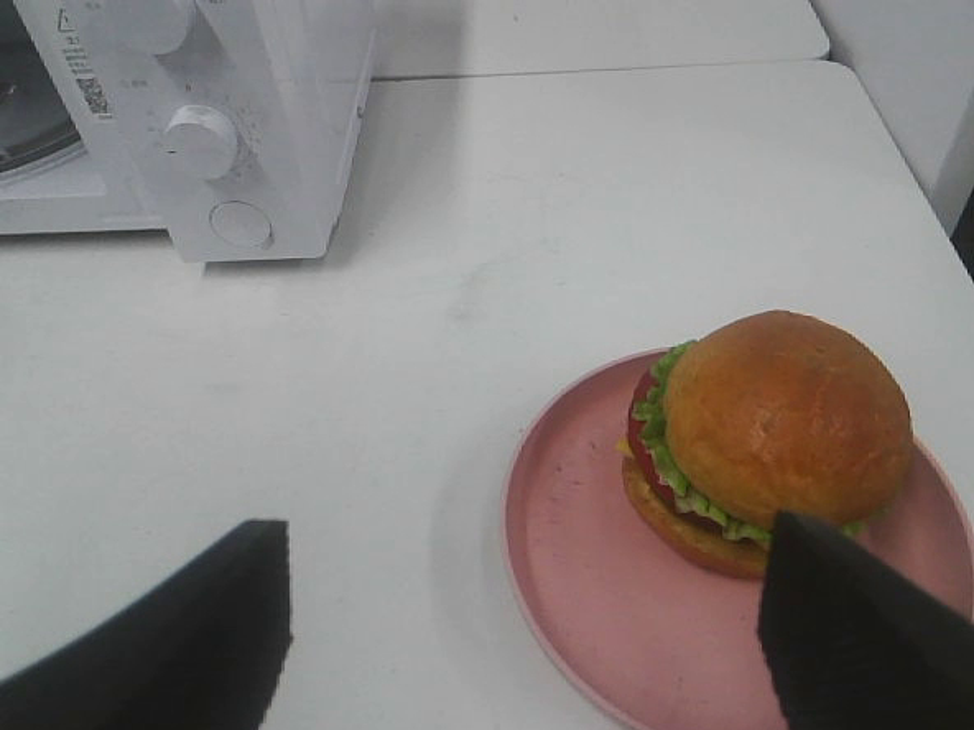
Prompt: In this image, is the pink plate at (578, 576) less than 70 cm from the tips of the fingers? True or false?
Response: true

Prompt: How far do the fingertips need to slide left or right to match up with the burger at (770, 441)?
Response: 0.100 m to the right

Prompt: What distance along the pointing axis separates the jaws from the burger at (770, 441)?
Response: 0.187 m

